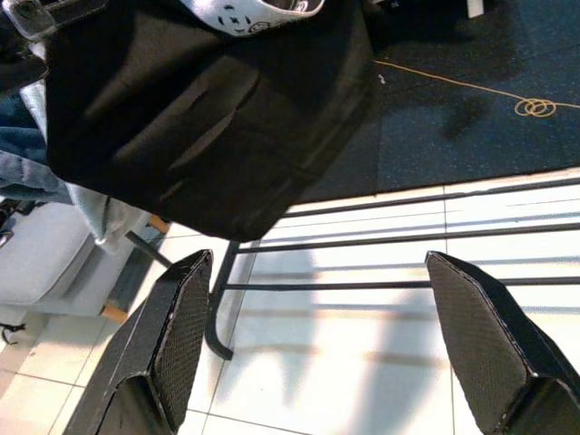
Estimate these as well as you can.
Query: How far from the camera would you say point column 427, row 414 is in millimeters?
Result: 666 millimeters
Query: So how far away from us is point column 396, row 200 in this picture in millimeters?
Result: 947 millimeters
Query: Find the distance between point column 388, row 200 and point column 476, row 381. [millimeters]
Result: 903 millimeters
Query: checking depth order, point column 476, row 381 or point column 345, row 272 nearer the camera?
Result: point column 476, row 381
